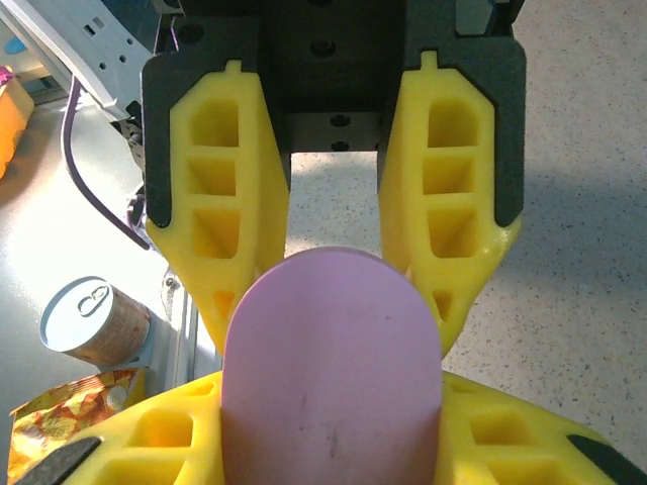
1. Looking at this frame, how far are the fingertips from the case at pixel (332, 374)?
2.7 cm from the fingertips.
